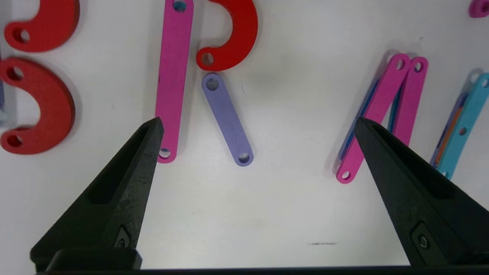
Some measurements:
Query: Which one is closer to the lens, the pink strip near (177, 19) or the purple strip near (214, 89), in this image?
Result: the pink strip
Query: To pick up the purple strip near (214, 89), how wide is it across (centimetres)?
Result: 1.8 centimetres
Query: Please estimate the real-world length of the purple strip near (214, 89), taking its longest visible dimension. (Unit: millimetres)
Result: 87 millimetres
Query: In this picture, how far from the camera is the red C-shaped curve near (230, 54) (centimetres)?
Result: 19.2 centimetres
